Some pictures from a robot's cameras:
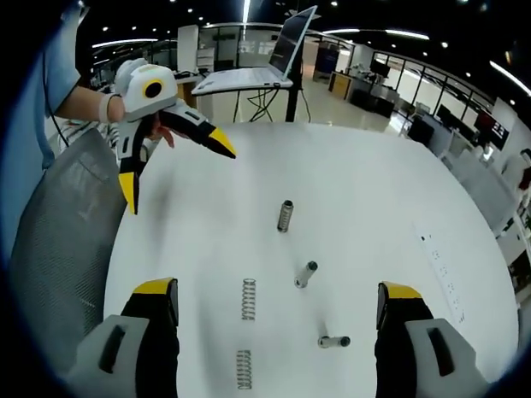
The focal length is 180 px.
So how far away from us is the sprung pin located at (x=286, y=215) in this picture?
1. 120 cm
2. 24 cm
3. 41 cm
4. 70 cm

2

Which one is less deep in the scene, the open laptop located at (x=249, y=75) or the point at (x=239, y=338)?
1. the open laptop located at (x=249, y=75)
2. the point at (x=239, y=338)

2

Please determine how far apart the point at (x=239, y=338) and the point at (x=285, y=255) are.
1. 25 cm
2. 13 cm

2

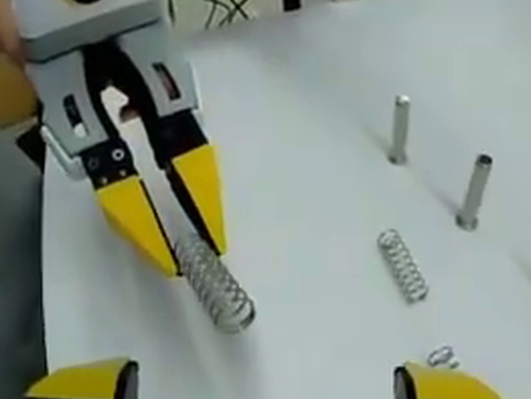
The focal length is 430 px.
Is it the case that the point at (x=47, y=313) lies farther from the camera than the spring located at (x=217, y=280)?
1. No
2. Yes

2

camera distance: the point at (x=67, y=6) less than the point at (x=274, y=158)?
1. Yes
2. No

1

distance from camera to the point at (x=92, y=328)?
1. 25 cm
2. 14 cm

1

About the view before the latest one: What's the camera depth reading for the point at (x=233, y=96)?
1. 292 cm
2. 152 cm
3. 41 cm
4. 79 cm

1

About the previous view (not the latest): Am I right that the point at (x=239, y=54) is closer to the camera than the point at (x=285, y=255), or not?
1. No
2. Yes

1

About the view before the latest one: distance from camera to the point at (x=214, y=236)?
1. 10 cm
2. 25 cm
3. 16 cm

2

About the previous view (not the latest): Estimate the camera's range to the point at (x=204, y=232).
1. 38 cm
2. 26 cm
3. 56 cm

2

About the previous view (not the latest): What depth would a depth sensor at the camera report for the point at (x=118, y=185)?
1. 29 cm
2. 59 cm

1

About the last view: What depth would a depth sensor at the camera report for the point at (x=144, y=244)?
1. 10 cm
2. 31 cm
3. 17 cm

3

